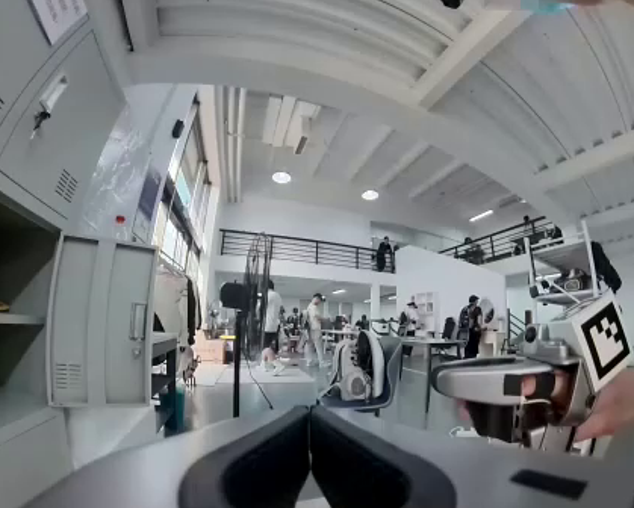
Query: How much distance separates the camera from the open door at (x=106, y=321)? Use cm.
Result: 40.7 cm
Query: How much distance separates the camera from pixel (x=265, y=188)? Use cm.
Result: 642.6 cm
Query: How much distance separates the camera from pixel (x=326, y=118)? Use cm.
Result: 458.3 cm
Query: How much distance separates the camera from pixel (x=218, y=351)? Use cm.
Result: 374.2 cm
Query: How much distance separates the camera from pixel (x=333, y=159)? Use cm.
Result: 574.6 cm
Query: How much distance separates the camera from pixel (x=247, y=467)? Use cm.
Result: 5.1 cm
